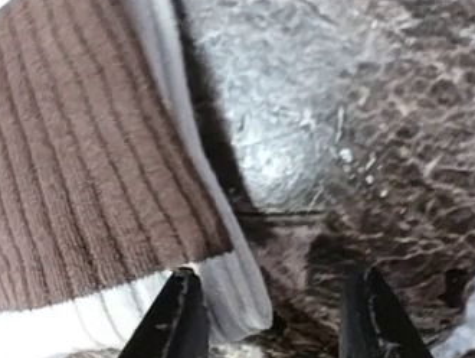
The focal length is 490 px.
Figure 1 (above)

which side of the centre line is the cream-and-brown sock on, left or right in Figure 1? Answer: Left
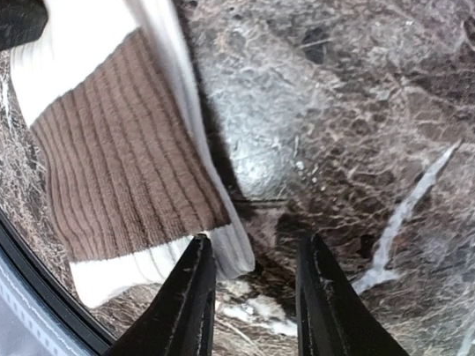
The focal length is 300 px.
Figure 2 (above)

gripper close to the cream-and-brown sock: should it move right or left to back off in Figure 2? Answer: Right
